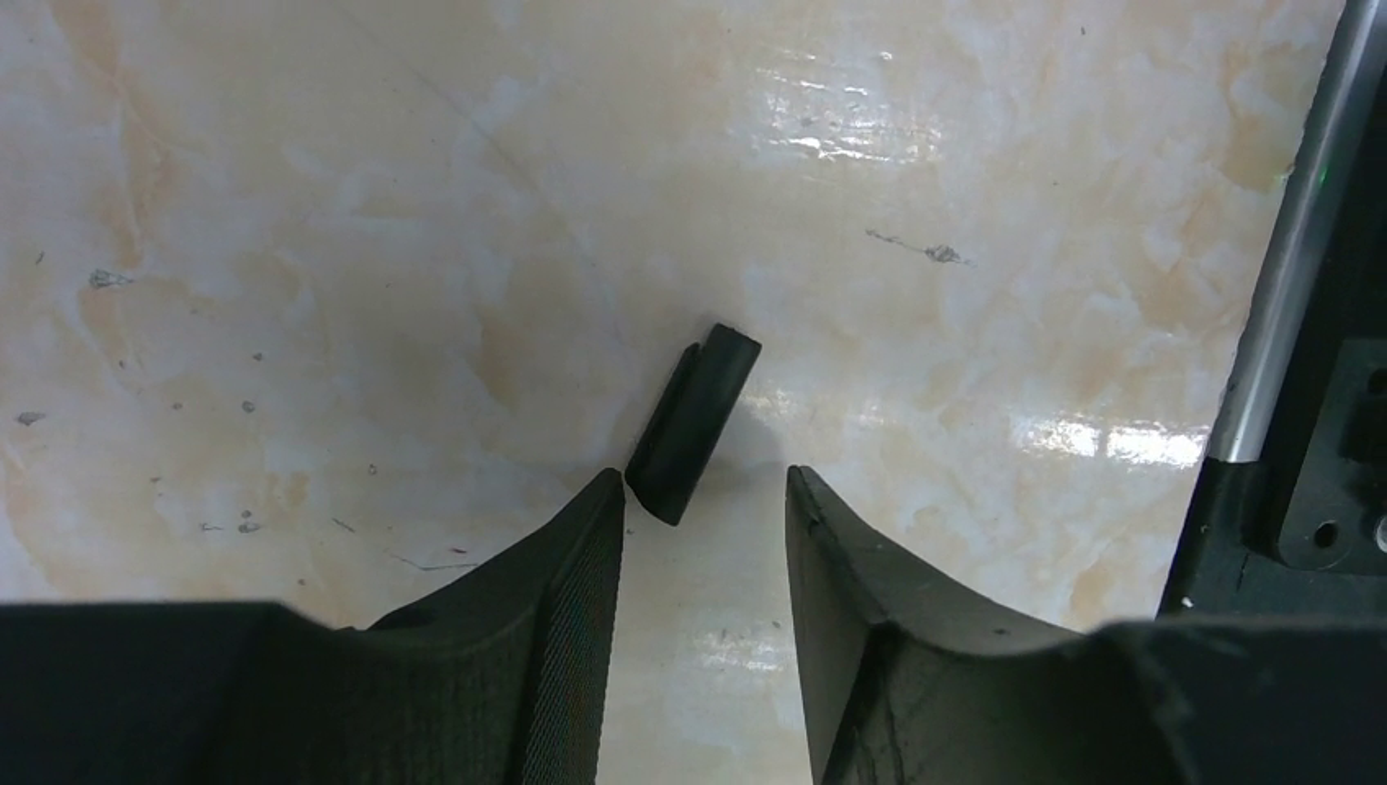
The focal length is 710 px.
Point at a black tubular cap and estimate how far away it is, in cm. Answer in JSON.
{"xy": [700, 393], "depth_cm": 14.4}
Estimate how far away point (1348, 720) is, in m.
0.031
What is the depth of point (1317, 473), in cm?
17.6
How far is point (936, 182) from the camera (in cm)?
15.2
